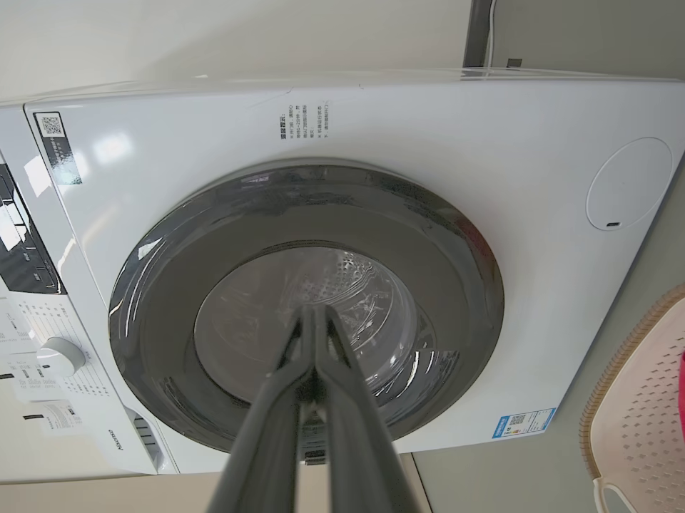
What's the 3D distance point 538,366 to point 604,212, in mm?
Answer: 240 millimetres
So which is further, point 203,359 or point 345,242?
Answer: point 203,359
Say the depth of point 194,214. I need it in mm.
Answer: 302 millimetres
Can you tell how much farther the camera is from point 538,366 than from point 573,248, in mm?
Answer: 107 millimetres
